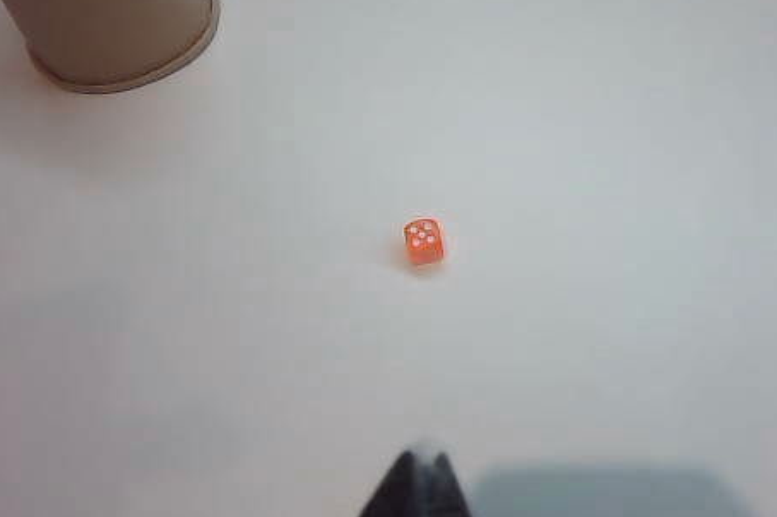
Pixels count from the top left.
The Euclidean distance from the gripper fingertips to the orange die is 17.1 cm.
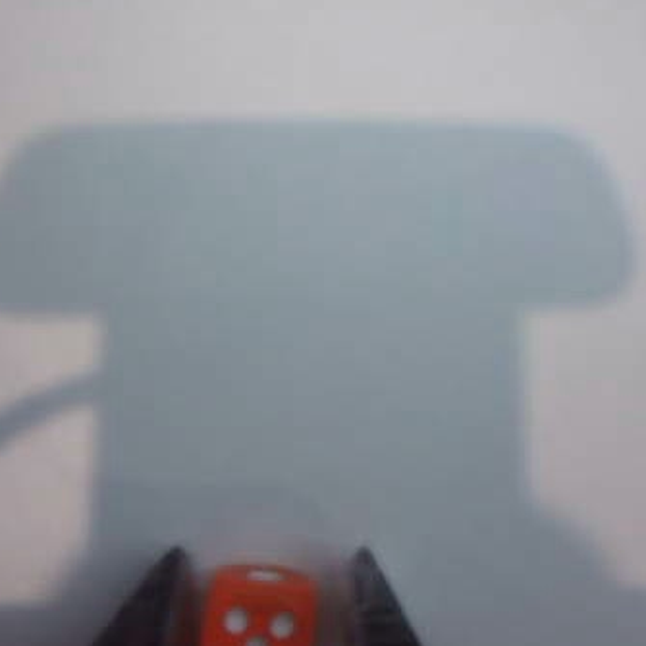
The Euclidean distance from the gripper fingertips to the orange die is 0.8 cm.
